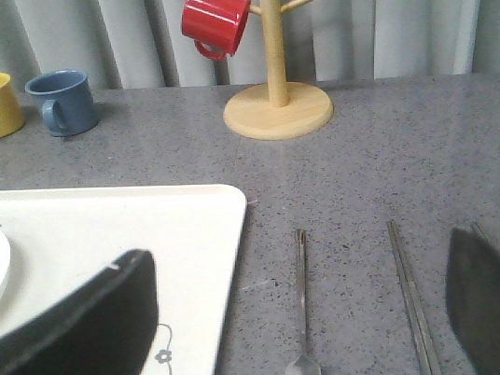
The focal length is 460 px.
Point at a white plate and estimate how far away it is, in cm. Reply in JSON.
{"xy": [65, 233], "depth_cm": 44.2}
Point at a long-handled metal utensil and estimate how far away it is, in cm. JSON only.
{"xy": [303, 373], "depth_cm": 31.5}
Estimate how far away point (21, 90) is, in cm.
74.3
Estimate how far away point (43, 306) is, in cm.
36.8
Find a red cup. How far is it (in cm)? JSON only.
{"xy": [215, 12], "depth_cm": 52.6}
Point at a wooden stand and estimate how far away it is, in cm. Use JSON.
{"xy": [278, 108], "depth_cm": 61.5}
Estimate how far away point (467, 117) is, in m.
0.59
